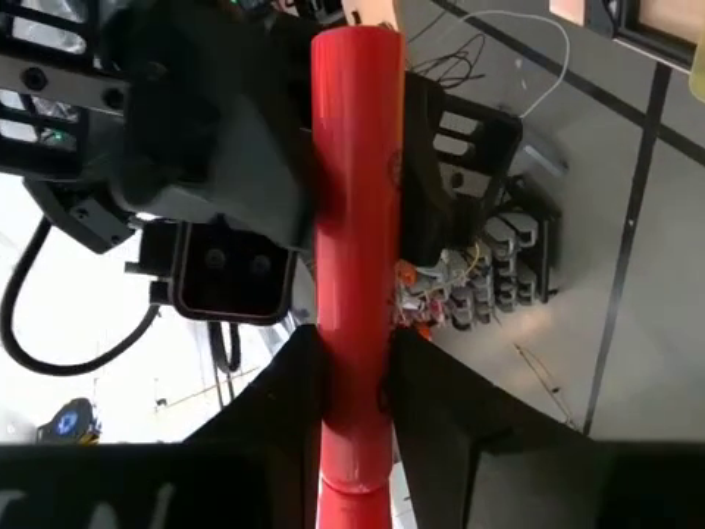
pixel 505,296 observed depth: 139.2 inches
range to pixel 475,296: 134.0 inches
sensor-to-pixel 517,163 distance: 130.4 inches
measured depth of pixel 426,234: 3.7 inches
direct distance pixel 389,138–pixel 81,78: 3.8 inches
pixel 81,78 distance from lens: 5.0 inches
